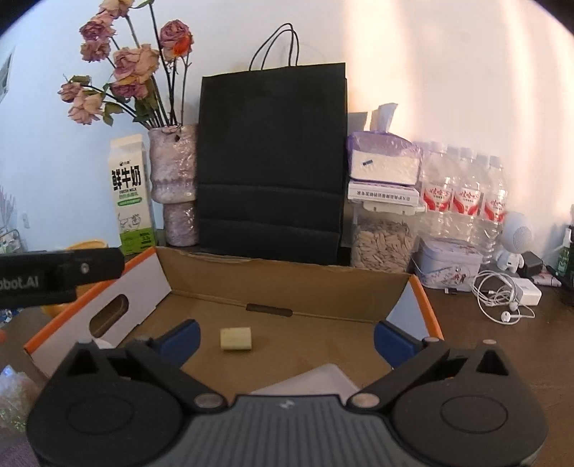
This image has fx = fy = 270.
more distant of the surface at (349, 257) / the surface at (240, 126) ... The surface at (349, 257)
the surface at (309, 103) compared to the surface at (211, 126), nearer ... The surface at (309, 103)
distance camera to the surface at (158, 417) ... 4.6 cm
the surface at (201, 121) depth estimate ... 40.2 cm
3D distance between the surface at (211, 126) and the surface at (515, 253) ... 62.8 cm
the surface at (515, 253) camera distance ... 39.2 cm
